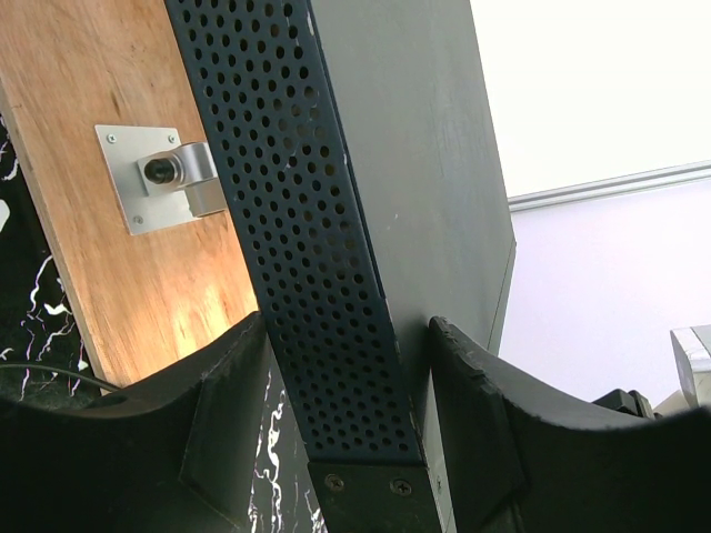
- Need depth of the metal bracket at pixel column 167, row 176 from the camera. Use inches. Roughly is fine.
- 15 in
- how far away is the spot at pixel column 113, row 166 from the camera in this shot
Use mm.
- 385 mm
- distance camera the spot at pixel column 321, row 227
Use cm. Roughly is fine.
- 12 cm
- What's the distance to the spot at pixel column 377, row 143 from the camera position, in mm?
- 129 mm
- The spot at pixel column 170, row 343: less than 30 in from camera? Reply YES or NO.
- YES
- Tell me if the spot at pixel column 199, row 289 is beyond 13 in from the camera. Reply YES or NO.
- YES
